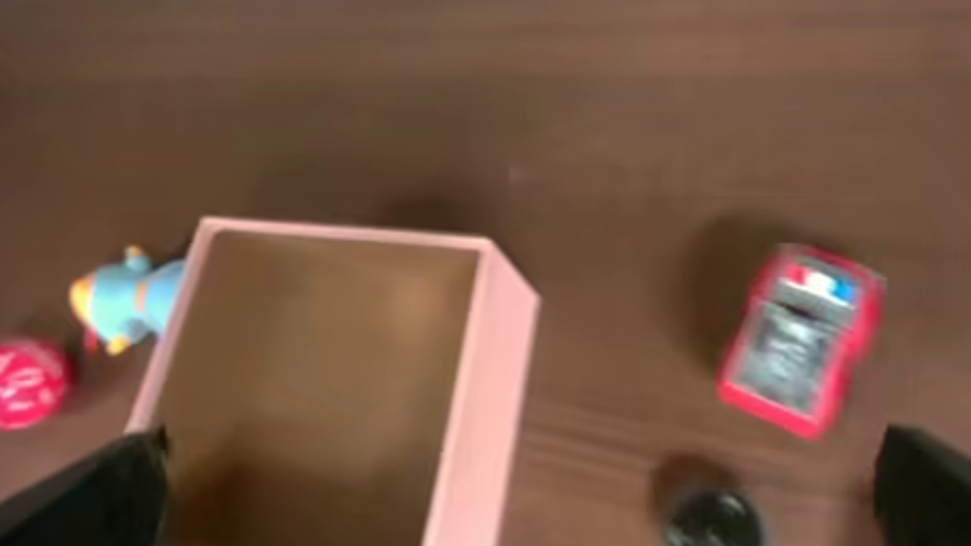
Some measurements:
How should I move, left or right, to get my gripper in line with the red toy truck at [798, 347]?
right
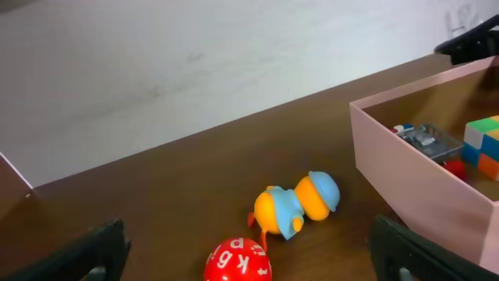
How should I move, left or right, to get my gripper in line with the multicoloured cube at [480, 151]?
right
